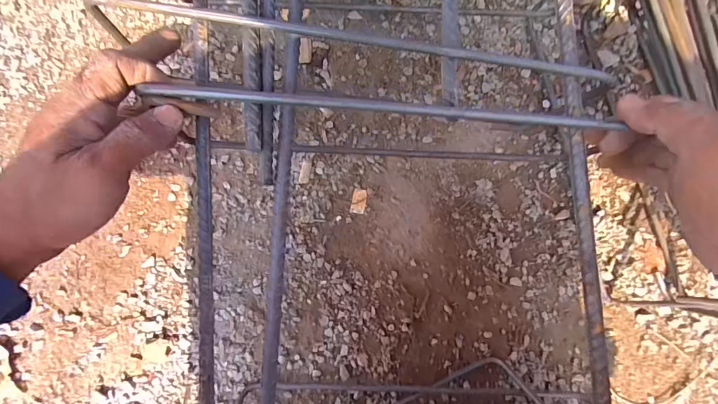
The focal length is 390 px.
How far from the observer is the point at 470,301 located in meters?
0.436

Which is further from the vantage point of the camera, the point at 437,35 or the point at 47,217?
the point at 437,35

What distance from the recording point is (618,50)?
18.79 inches

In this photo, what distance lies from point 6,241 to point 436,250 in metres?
0.362

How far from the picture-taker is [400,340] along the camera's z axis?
16.80 inches

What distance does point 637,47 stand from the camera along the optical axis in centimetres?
47.1

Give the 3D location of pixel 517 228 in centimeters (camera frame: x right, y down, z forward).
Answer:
(18.3, 3.1, 45.1)

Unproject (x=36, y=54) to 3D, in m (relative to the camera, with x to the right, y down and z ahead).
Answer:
(-0.377, -0.172, 0.456)

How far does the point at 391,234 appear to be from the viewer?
446 millimetres

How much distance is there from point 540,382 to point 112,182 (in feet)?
1.450

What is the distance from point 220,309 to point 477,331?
0.281 meters

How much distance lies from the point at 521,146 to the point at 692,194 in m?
0.247

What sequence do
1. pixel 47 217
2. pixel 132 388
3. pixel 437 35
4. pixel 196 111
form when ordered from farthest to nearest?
pixel 437 35, pixel 132 388, pixel 196 111, pixel 47 217

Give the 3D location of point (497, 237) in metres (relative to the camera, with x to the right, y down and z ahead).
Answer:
(0.159, 0.041, 0.448)

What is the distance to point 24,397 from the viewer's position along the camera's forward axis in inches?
15.95

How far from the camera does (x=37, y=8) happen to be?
0.462 meters

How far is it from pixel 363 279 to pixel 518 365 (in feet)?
0.632

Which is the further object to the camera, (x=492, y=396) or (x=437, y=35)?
(x=437, y=35)

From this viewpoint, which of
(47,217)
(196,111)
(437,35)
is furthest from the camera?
(437,35)

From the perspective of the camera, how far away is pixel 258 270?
42.9 cm

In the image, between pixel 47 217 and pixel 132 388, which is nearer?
pixel 47 217

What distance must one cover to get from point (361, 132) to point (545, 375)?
33.7cm

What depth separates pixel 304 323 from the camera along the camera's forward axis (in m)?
0.428
